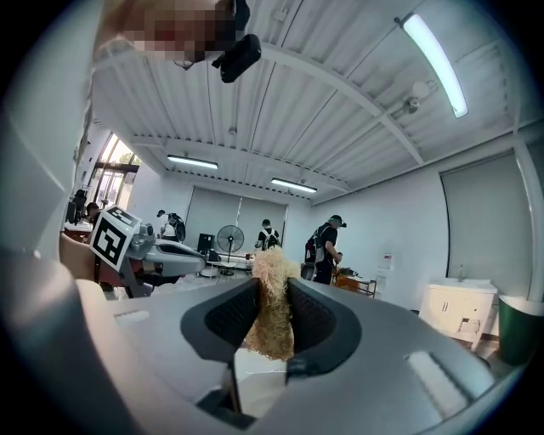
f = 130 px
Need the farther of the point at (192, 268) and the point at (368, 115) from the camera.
point at (368, 115)
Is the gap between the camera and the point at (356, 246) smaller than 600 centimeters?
yes
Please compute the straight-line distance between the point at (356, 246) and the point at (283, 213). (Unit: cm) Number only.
249
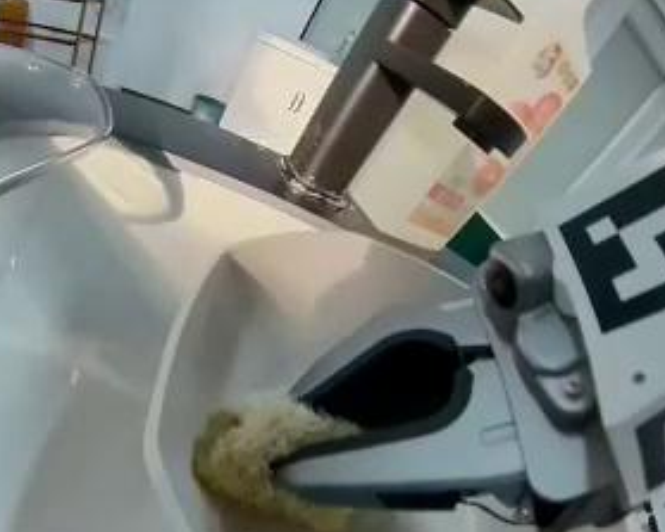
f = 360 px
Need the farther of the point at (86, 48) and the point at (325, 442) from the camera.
point at (86, 48)
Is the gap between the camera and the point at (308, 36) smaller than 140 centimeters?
no
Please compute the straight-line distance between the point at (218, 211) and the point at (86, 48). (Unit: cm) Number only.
213
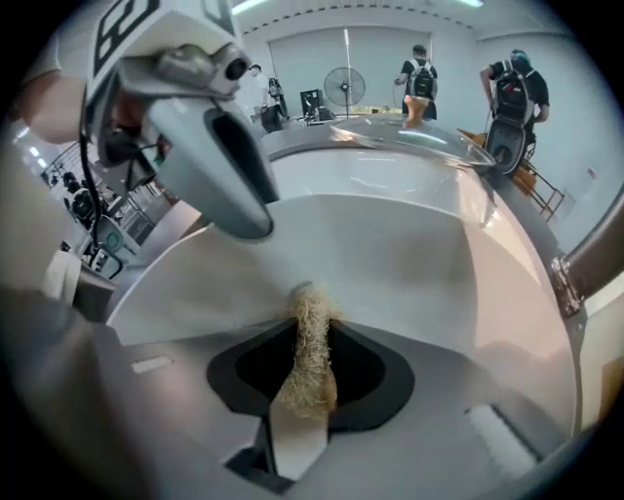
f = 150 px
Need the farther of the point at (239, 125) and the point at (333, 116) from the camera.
point at (333, 116)
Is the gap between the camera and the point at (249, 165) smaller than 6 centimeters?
no
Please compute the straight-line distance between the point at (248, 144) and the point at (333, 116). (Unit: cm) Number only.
302
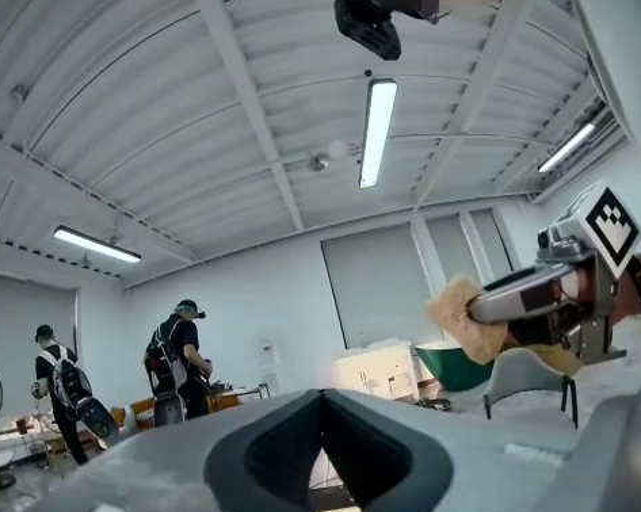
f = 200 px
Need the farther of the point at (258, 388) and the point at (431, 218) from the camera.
point at (431, 218)
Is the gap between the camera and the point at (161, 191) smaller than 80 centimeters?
no
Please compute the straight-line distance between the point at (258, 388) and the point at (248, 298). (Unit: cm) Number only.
132
